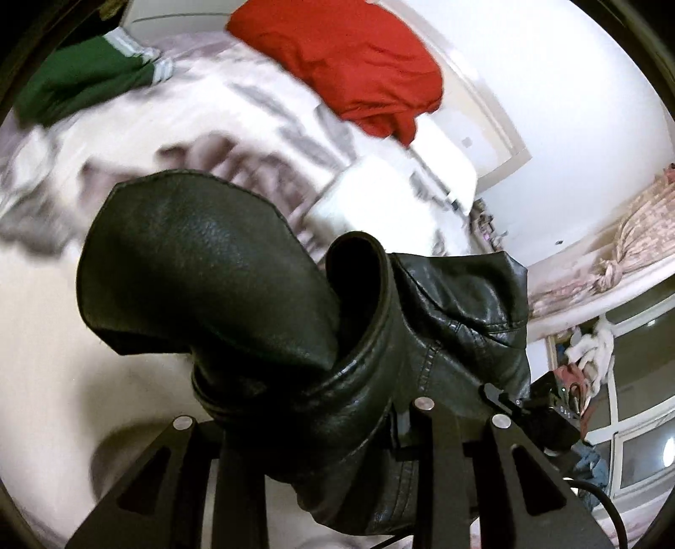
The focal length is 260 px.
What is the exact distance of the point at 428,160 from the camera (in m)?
1.07

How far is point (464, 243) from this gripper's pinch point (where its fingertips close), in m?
1.15

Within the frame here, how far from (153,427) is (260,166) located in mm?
436

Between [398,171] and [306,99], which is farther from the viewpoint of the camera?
[398,171]

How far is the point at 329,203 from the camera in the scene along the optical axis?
0.46m

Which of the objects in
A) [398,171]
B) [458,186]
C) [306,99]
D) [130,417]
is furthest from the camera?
[458,186]

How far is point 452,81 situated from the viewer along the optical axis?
1033 millimetres

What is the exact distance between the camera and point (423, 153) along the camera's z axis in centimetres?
105.6

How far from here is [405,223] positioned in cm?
51.1

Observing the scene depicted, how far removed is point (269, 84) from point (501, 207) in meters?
1.70

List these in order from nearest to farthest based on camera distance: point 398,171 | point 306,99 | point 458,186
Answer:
point 306,99, point 398,171, point 458,186

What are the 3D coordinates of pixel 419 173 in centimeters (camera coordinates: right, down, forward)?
(34.4, -49.7, 100.6)

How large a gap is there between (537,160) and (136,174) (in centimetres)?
195.6

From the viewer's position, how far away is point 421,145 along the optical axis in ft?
3.46

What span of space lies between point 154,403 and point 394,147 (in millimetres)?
1085

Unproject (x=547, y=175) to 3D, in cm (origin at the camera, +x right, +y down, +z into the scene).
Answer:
(141.0, -77.8, 122.9)

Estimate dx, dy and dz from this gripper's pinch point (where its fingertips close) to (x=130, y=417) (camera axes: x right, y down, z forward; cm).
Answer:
(-22.1, 10.1, 5.6)

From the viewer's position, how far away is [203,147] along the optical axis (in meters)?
0.35

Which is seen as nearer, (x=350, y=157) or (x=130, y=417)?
(x=130, y=417)

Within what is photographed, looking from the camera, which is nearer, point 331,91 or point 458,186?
point 331,91

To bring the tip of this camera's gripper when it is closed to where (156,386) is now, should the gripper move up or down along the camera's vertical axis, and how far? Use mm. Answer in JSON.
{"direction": "down", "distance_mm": 70}

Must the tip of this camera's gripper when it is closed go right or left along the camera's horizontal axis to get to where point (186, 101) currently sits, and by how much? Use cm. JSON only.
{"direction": "left", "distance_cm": 29.8}

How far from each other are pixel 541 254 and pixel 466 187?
1.03 meters

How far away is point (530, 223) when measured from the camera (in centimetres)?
155.9

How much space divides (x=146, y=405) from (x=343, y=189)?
0.47 metres

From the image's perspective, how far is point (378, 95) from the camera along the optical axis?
0.72 m

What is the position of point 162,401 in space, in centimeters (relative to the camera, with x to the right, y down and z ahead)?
(-19.3, 12.2, 22.0)
